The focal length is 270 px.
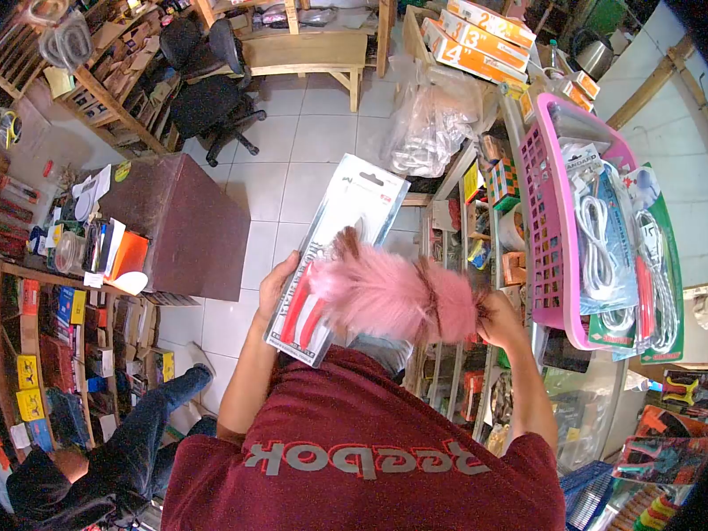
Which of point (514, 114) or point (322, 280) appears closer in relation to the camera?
point (322, 280)

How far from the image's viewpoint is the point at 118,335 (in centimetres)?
119.2

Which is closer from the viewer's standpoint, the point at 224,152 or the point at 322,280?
the point at 322,280

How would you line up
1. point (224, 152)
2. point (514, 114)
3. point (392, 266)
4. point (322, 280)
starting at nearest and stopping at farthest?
point (322, 280), point (392, 266), point (514, 114), point (224, 152)

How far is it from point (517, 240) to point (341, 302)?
1.740ft

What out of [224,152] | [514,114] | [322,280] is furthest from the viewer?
[224,152]

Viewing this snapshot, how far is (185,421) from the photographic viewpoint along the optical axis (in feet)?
4.316

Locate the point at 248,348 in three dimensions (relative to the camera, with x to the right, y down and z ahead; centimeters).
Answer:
(-14.5, 11.5, 34.2)

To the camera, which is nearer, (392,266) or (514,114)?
(392,266)

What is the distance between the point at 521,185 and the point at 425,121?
0.333m

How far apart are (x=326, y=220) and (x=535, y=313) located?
36.8 cm

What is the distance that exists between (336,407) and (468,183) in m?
0.845

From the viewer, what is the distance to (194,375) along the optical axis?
3.934ft

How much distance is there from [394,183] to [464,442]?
31.0 cm

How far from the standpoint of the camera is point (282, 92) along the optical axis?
1733 millimetres

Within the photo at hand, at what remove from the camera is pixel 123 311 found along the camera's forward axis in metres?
1.221

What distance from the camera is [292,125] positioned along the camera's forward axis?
5.633 feet

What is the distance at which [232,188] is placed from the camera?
1599mm

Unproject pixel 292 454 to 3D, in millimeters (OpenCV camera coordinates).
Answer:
(-54, 173, 200)

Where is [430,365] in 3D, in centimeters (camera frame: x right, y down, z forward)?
(34.5, 44.8, 112.9)

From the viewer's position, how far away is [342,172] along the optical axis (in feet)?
0.951

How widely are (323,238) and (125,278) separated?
744mm

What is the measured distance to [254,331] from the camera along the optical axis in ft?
1.129
